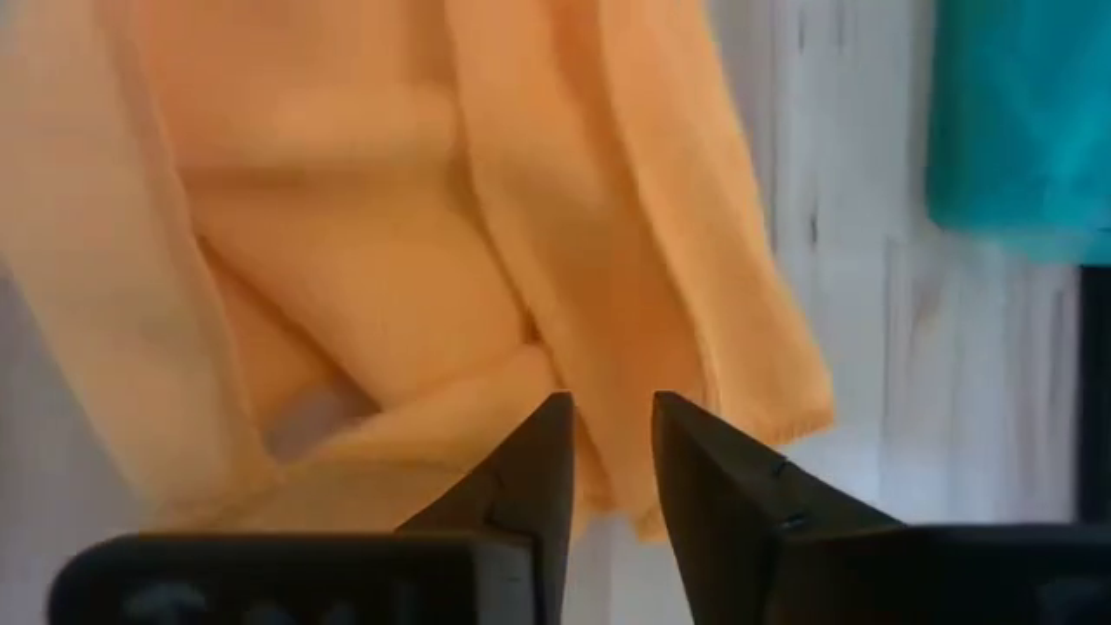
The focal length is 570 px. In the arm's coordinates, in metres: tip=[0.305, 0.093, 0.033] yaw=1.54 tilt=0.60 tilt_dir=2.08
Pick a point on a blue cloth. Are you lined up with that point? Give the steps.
Blue cloth: pixel (1019, 120)
Spot straight below the gripper: (528, 382)
Error right in the image ≈ 0.229 m
Error up in the image ≈ 0.093 m
Image right, in the arm's axes = (cos(yaw), sin(yaw)) = (cos(1.54), sin(1.54)) = (0.031, 1.000)
Image up, in the arm's axes = (-sin(yaw), cos(yaw)) = (-1.000, 0.031)
Move = error right × image right + error up × image up = 0.229 × (0.031, 1.000) + 0.093 × (-1.000, 0.031) = (-0.086, 0.232) m
New position = tip + move = (0.305, 0.093) + (-0.086, 0.232) = (0.219, 0.325) m
Distance to move = √((-0.086)² + 0.232²) = 0.247 m
Lined up (within 0.02 m)? 0.247 ≥ 0.02, so no
